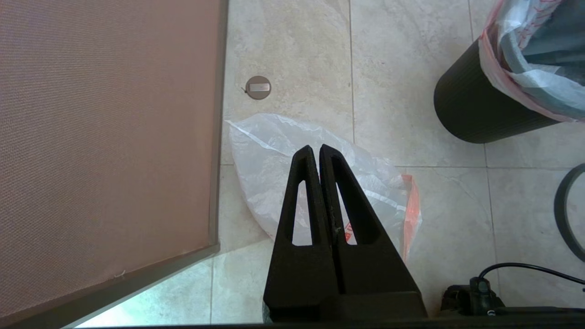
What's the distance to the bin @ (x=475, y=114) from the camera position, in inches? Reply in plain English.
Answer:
Relative to the camera, the bin @ (x=475, y=114) sits at a depth of 22 inches.
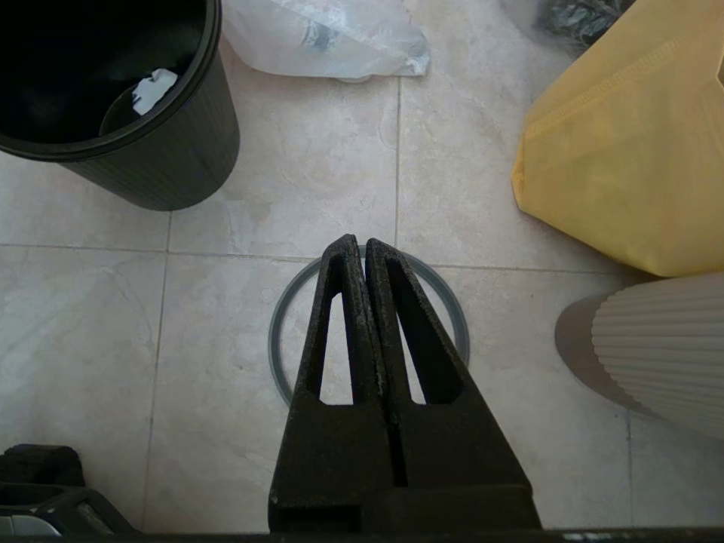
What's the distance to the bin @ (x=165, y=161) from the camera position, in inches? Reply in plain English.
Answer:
Relative to the camera, the bin @ (x=165, y=161) sits at a depth of 18 inches.
